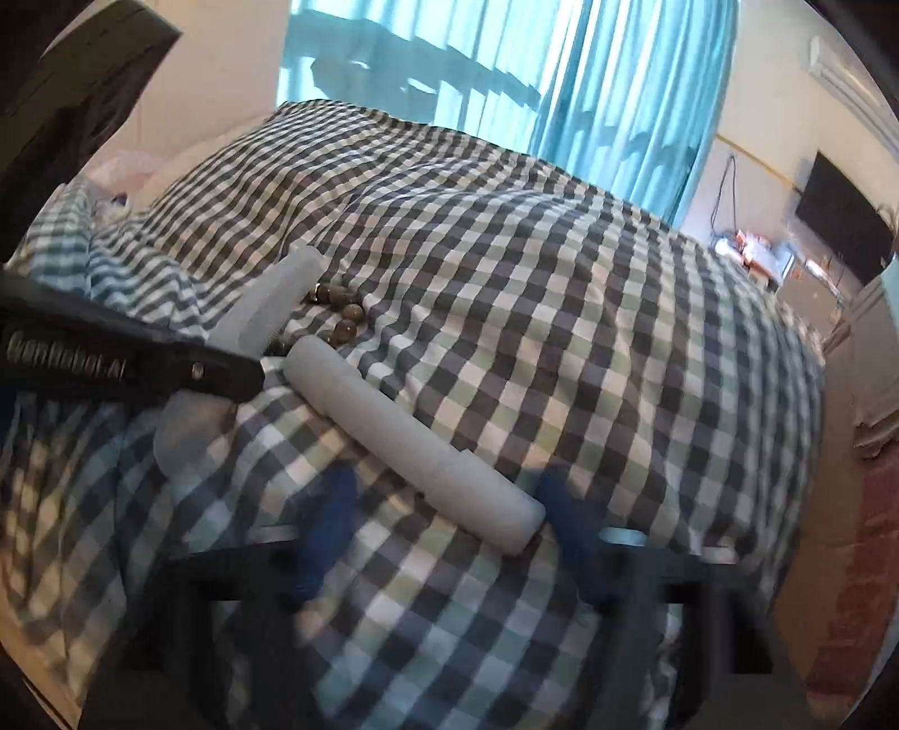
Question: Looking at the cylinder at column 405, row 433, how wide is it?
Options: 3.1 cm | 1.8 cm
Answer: 1.8 cm

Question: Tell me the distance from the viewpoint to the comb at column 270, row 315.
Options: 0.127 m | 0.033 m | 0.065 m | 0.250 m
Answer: 0.127 m

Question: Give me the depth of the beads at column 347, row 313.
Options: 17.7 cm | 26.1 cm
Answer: 17.7 cm

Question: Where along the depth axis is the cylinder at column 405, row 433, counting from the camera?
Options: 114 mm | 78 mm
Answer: 114 mm

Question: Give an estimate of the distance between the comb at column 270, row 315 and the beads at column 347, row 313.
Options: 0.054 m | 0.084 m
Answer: 0.054 m

